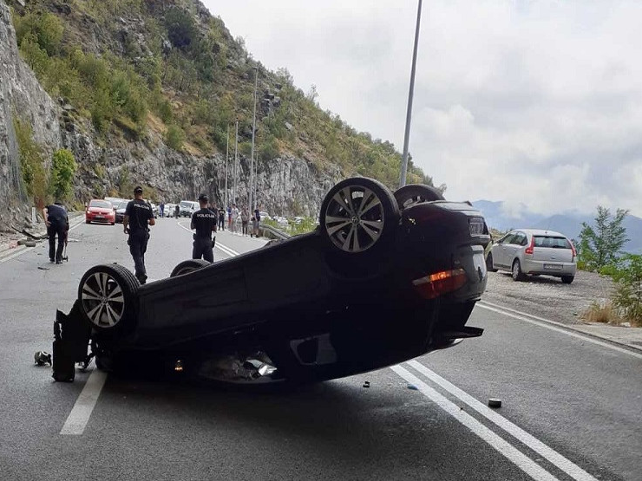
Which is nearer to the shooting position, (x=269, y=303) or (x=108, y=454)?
(x=108, y=454)

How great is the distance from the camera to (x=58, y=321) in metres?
5.78

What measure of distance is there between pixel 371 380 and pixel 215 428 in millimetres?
2037

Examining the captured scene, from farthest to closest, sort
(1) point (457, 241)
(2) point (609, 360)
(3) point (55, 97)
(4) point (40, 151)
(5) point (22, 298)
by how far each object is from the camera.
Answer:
(3) point (55, 97), (4) point (40, 151), (5) point (22, 298), (2) point (609, 360), (1) point (457, 241)

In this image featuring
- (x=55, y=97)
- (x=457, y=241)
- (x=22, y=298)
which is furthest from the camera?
(x=55, y=97)

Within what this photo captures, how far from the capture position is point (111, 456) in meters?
4.10

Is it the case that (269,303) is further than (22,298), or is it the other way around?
(22,298)

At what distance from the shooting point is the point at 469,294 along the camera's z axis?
5029mm

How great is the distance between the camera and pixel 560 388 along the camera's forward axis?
21.4 feet

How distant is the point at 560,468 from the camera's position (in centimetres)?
426

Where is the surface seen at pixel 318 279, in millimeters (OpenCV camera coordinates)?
(-17, 292, 4929)

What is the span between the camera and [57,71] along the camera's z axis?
248ft

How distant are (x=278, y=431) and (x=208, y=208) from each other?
8.83 meters

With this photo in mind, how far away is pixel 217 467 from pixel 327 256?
1707 mm

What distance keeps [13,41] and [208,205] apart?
3384 cm

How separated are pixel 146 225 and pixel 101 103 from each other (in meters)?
71.1

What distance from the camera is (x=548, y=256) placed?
63.7ft

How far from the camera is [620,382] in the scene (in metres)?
6.99

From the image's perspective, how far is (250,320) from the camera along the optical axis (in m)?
5.18

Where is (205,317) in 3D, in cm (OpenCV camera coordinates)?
(-94, 63, 534)

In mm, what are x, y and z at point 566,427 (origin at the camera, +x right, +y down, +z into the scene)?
(1899, 1454, 5189)

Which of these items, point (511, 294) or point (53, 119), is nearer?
point (511, 294)

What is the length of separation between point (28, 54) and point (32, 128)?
3003 centimetres
